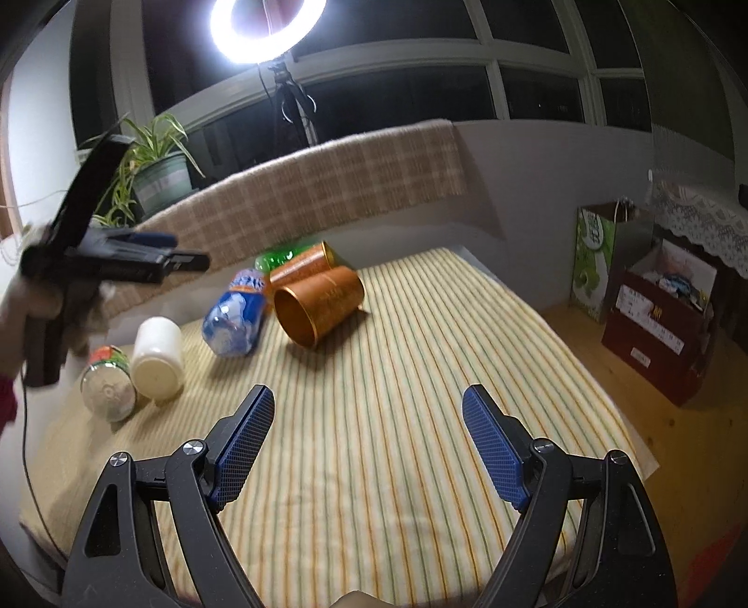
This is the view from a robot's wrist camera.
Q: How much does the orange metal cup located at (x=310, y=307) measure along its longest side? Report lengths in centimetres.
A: About 10.3 cm.
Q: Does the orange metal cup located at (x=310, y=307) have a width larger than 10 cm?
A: No.
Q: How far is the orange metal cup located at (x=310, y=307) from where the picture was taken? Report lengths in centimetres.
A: About 27.0 cm.
